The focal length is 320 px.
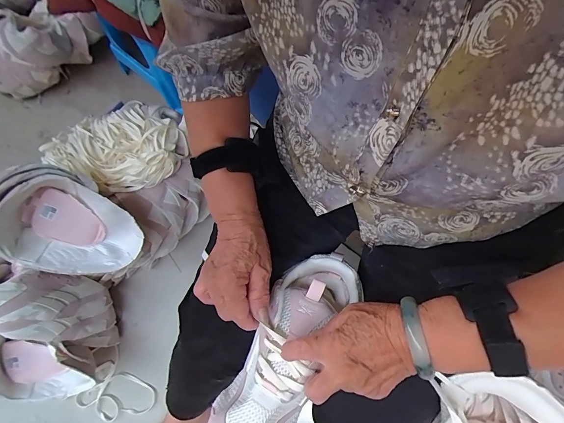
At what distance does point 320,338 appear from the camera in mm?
293

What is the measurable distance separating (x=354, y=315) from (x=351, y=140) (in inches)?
6.19

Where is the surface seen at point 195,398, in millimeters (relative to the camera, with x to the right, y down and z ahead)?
(-138, 299, 506)

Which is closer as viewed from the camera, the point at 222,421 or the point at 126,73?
the point at 222,421

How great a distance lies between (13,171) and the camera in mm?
538

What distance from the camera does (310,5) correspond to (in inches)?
8.22

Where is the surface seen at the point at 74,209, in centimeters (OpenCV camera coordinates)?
(-37.6, -0.3, 57.3)

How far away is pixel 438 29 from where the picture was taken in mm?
172

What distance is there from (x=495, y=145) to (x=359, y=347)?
7.33 inches

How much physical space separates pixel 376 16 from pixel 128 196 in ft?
1.97

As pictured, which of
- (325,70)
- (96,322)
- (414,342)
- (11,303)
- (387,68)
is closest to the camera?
(387,68)

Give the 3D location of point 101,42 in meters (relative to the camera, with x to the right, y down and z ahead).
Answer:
(-0.509, -0.477, 0.890)

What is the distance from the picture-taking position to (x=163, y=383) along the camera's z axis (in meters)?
0.67

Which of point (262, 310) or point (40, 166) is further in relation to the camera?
point (40, 166)

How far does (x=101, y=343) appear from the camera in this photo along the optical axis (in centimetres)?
65.2

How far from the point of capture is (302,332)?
33.9cm

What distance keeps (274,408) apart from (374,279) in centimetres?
17.8

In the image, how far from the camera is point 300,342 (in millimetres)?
301

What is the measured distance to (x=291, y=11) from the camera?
0.22 metres

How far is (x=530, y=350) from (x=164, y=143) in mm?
613

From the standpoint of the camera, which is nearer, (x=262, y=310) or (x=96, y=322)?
(x=262, y=310)

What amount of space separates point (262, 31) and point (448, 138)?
157 mm

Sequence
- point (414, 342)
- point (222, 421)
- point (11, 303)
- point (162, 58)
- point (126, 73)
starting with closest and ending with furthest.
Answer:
point (414, 342) → point (162, 58) → point (222, 421) → point (11, 303) → point (126, 73)
